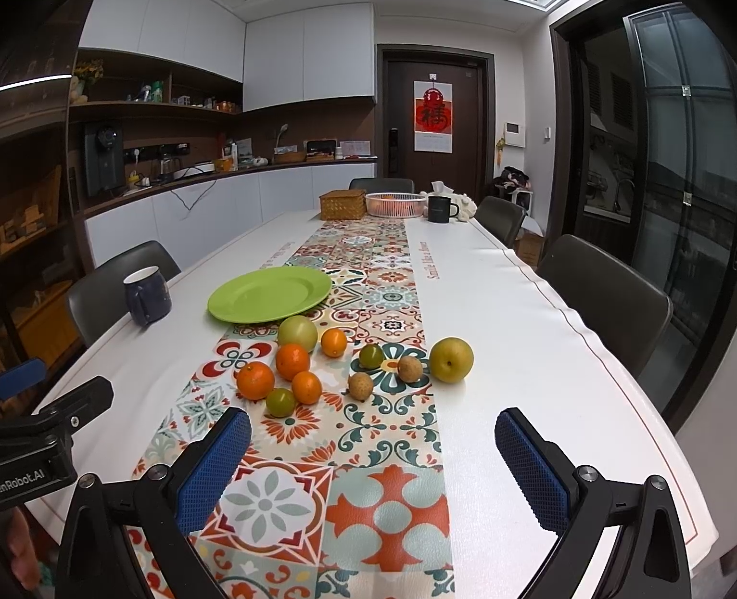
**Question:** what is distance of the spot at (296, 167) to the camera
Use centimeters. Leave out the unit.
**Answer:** 201.2

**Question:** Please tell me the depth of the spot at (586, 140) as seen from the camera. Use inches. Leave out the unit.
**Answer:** 53.6

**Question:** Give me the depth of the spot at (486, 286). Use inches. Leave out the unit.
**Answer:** 21.2

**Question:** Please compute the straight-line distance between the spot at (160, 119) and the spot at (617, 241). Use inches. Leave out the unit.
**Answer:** 131.1

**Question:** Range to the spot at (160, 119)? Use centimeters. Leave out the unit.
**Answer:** 128.2

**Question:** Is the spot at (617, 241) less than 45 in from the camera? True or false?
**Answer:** False.

